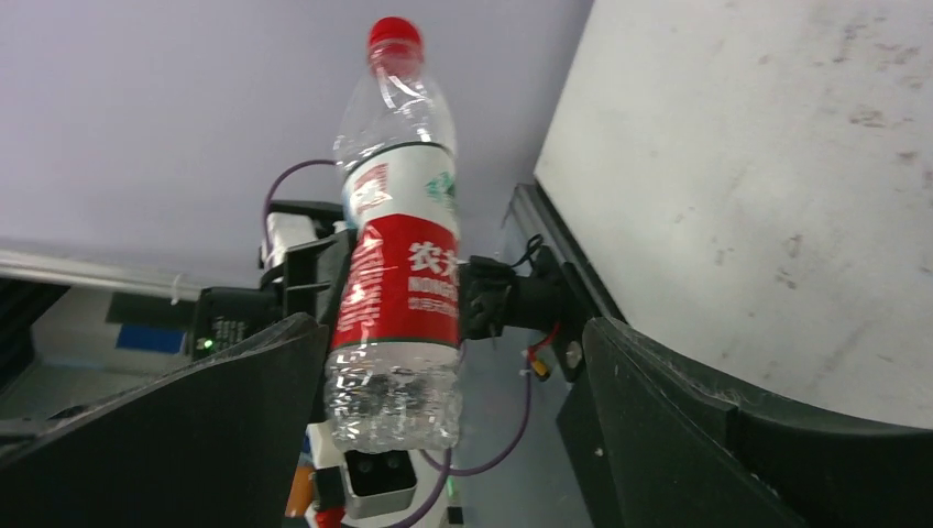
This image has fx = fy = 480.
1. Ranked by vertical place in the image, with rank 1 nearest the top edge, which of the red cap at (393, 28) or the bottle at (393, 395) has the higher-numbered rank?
The bottle.
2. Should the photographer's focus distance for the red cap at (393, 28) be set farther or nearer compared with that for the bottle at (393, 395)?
Farther.
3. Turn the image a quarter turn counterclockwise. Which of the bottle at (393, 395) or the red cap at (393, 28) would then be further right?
The bottle.
